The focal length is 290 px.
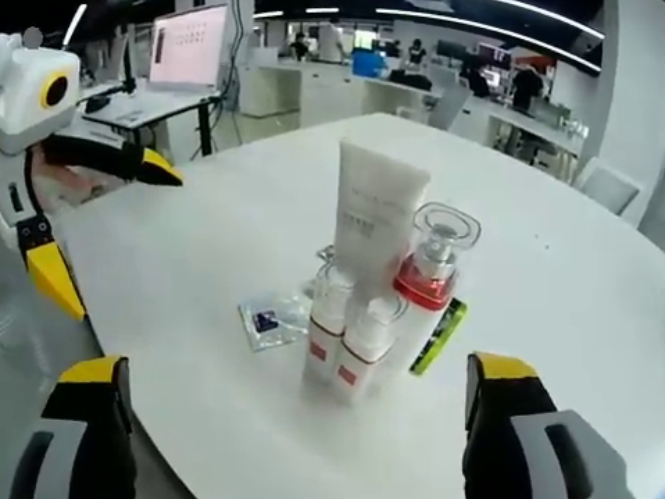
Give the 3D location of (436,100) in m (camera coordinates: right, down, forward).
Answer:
(0.895, -1.200, 2.104)

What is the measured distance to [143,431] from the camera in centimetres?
17.6

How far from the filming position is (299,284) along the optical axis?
33.9cm

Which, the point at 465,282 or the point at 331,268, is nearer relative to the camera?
the point at 331,268

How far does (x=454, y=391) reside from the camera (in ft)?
0.80

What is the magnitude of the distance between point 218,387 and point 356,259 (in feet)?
0.54

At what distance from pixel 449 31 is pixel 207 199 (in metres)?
5.35

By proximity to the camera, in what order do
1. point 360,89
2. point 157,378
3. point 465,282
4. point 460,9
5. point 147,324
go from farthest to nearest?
point 460,9
point 360,89
point 465,282
point 147,324
point 157,378

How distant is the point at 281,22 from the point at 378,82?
3405 mm

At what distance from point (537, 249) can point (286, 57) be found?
4.30m

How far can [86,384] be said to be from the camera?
0.06 meters

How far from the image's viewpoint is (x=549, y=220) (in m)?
0.55

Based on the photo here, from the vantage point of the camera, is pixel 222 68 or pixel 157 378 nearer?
pixel 157 378

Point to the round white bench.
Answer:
(581, 312)

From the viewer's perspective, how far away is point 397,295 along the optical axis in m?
0.17

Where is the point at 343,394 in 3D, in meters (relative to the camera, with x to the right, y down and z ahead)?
(0.011, 0.117, 0.218)

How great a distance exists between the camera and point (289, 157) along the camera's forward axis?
25.10 inches

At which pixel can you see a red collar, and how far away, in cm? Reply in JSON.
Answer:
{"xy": [426, 277], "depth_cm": 16.7}

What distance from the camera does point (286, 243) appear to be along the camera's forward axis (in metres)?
0.40
